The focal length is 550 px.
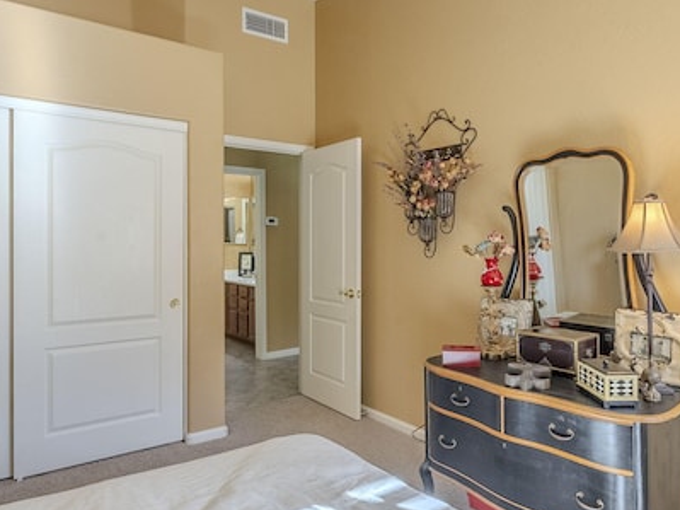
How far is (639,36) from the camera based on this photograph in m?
2.58

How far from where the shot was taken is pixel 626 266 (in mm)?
2557

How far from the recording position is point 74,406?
3.24 m

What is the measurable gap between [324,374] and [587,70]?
284 cm

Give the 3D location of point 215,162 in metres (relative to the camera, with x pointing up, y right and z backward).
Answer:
(0.63, -0.85, -3.71)

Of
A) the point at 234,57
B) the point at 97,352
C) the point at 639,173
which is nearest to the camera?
the point at 639,173

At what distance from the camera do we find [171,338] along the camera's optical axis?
11.7ft

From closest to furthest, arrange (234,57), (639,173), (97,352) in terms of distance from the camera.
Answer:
1. (639,173)
2. (97,352)
3. (234,57)

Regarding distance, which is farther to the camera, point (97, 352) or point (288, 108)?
point (288, 108)

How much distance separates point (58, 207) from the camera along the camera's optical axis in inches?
123

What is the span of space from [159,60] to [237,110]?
803 millimetres

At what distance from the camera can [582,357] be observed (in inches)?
98.6

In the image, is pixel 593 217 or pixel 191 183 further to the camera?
pixel 191 183

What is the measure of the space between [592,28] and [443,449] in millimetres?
2258

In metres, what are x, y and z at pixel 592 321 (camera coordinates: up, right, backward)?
(-0.33, 1.26, -2.73)

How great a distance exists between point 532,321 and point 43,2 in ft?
11.8

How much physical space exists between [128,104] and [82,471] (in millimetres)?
2158

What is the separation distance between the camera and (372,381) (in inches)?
163

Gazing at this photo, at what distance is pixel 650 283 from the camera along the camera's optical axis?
2291 millimetres

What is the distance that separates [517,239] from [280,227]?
3.35m

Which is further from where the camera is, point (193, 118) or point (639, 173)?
point (193, 118)

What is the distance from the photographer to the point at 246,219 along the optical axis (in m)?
7.49

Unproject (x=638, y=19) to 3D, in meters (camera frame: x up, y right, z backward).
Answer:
(1.15, 1.45, -2.58)
